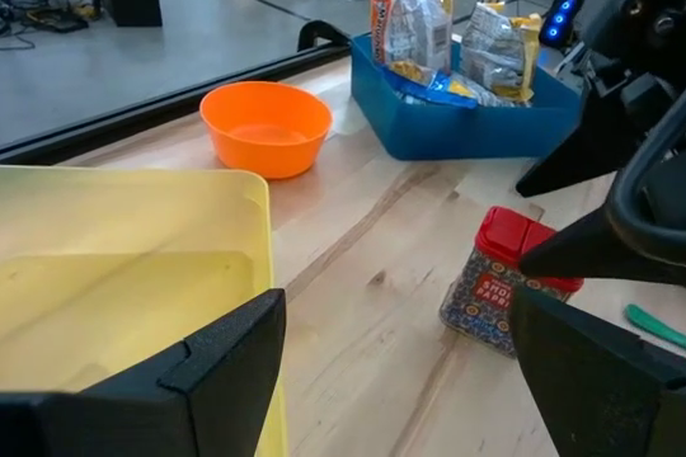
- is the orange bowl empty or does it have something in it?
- Empty
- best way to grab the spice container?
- Grip it across the sides of its clear body below the lid, so the lid doesn't pop open.
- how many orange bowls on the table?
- There is one orange bowl.
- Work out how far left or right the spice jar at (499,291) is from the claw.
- right: 7.7 cm
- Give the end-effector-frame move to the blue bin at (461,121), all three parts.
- right: 9.1 cm, up: 1.9 cm, forward: 34.0 cm
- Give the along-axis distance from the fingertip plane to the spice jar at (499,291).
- 13.6 cm
